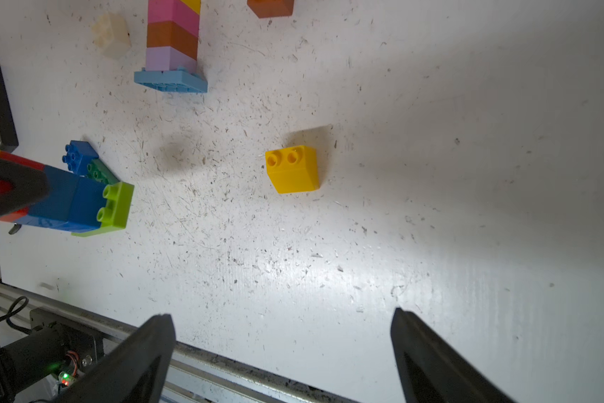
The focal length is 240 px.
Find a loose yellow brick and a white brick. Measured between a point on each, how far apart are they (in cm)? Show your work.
Loose yellow brick: at (292, 168), depth ≈ 17.1 cm
White brick: at (111, 35), depth ≈ 26.5 cm
Difference across the image ≈ 24.6 cm
Depth difference = 26.5 - 17.1 = 9.4 cm
Straight-line distance = √(difference across the image² + depth difference²) = √(24.6² + 9.4²) = 26.3 cm
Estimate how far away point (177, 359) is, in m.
0.273
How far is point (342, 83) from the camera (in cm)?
18.3
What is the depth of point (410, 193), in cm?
16.9
